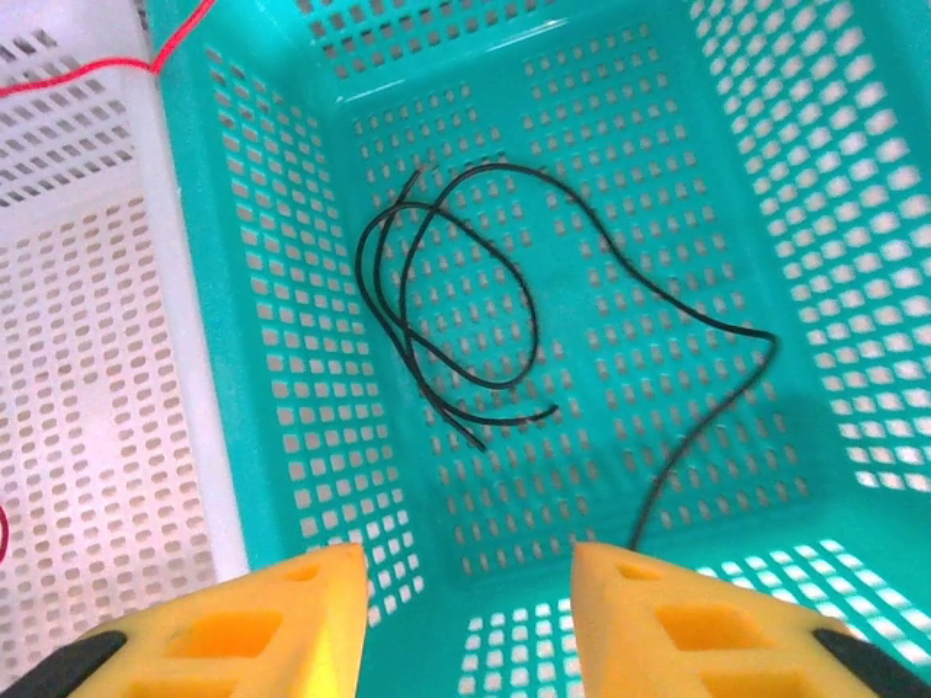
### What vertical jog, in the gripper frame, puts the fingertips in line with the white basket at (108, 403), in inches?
Move the gripper 3.6 inches down.

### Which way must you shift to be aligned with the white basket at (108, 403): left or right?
I'm going with left.

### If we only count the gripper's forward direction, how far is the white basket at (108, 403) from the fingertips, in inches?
8.3 inches.

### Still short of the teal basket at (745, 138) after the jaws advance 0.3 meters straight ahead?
no

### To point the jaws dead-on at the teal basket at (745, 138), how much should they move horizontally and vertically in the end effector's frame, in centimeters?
You'd move 13.1 centimeters right and 4.8 centimeters up.

